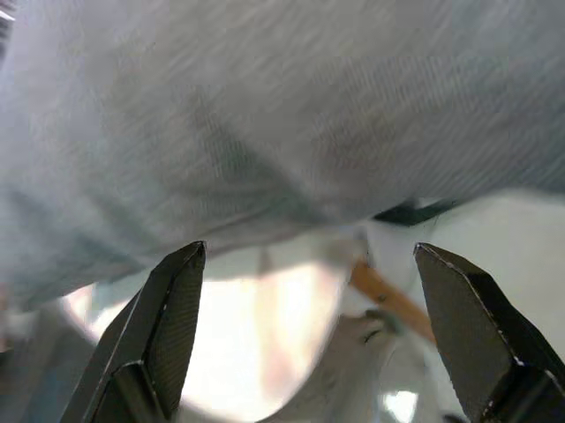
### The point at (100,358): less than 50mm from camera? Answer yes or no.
No.

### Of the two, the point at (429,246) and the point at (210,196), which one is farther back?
The point at (210,196) is further away.

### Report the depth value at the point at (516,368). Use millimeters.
That's 67mm.

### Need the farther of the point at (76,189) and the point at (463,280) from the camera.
It's the point at (76,189).

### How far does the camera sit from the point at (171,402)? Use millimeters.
It's 79mm away.

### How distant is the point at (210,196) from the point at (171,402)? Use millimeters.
Close to 69mm.

